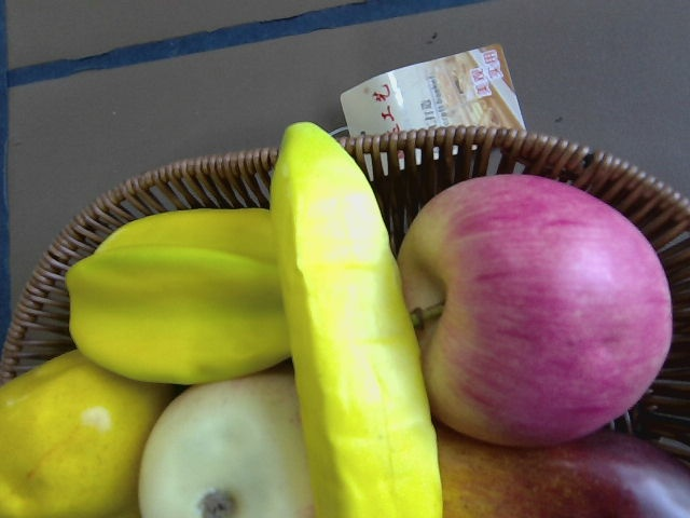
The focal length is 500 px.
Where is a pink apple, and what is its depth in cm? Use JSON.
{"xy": [547, 342], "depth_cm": 12.3}
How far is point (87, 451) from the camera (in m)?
0.17
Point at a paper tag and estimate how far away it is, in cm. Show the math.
Pixel: (464, 89)
Edge pixels: (348, 126), (512, 85)
Apparent size = sqrt((512 - 348)^2 + (126 - 85)^2) = 169 px
Actual size ≈ 7.2 cm
Depth = focal length * actual size / apparent size = 500 * 7.2 / 169 = 21.3 cm
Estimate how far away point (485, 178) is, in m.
0.15
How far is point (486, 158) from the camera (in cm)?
17.5
